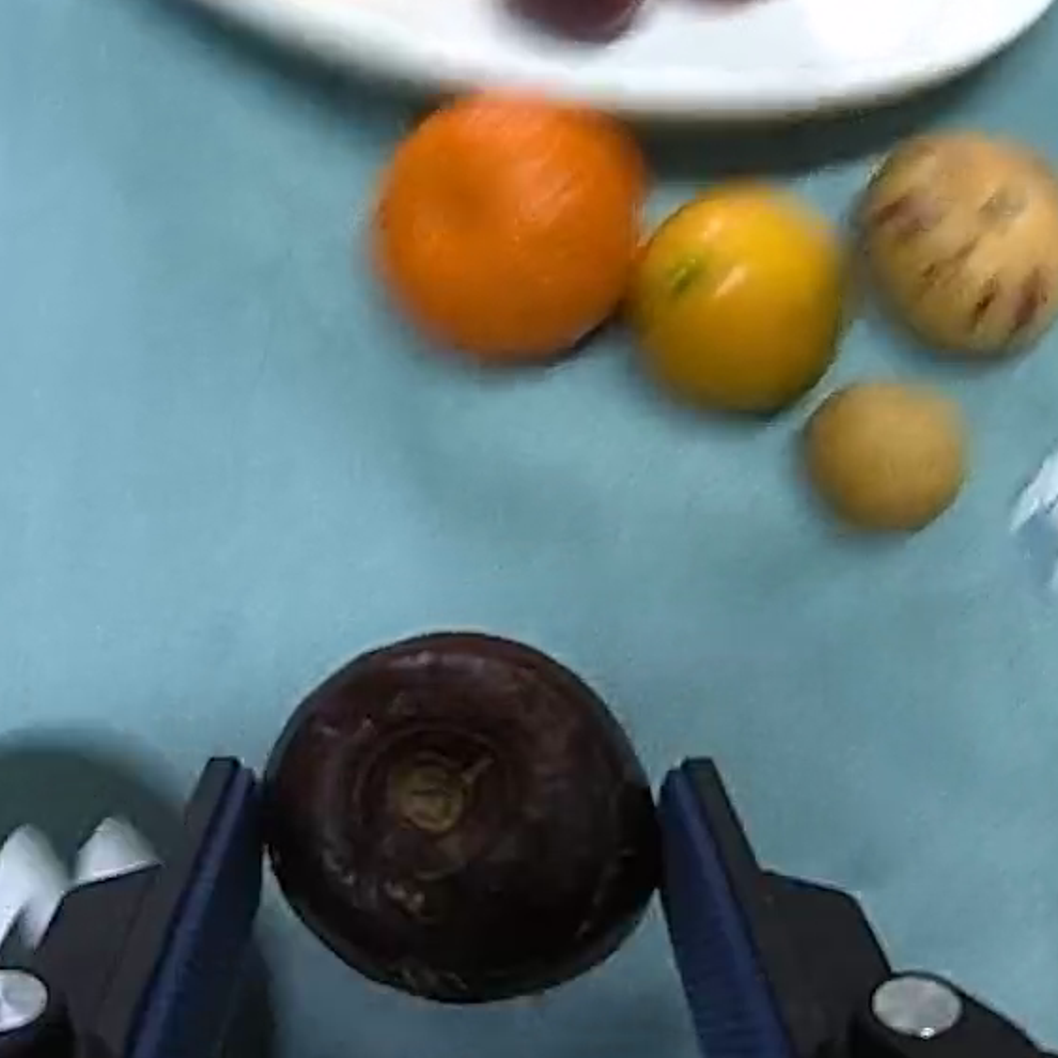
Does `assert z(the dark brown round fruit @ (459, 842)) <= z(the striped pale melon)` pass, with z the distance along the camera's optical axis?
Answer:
Yes
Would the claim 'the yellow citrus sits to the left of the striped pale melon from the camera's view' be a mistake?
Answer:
No
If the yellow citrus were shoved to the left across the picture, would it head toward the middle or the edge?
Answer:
The middle
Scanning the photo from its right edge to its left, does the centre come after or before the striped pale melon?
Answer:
After
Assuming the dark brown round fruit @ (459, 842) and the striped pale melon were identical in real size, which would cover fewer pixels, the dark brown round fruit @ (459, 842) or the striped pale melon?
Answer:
The striped pale melon
